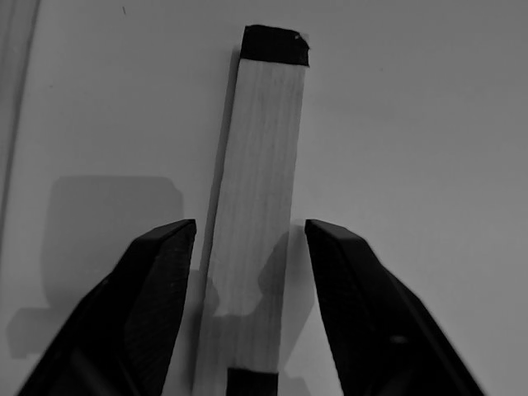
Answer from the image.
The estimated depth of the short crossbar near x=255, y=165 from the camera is 0.101 m.
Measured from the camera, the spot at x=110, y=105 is 0.114 m away.
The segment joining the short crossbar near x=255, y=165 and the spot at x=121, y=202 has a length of 0.061 m.
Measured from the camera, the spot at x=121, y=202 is 0.110 m away.
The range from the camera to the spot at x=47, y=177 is 0.109 m.
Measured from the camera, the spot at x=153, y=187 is 0.111 m away.
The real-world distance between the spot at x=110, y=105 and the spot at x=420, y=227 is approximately 0.151 m.
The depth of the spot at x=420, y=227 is 0.115 m.
